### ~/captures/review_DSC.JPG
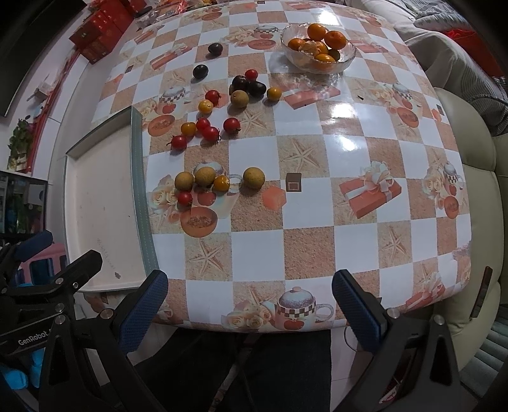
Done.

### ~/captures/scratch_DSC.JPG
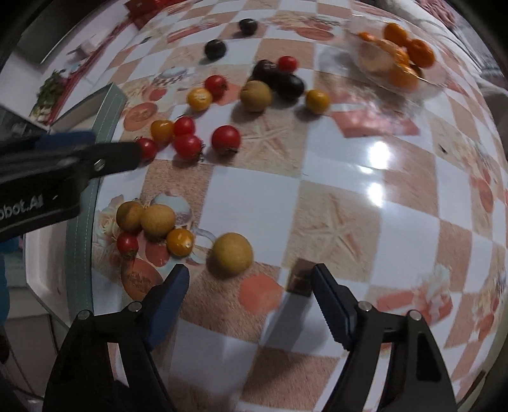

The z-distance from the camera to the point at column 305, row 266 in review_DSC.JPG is 9.0 in.
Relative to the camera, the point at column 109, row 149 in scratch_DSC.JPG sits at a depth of 3.1 in.
